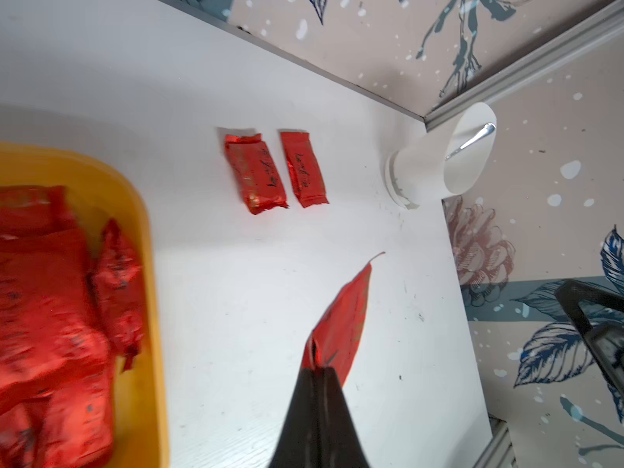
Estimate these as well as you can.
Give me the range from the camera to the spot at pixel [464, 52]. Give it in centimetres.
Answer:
Approximately 55.2 cm.
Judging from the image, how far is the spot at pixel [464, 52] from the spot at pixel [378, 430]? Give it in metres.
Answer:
Approximately 0.696 m.
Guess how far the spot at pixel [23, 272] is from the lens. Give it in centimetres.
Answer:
Approximately 17.0 cm.
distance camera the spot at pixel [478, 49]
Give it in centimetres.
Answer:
Approximately 55.0 cm.
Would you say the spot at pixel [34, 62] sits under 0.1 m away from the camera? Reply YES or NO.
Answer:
NO.
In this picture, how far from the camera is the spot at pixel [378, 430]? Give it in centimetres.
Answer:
Approximately 38.1 cm.
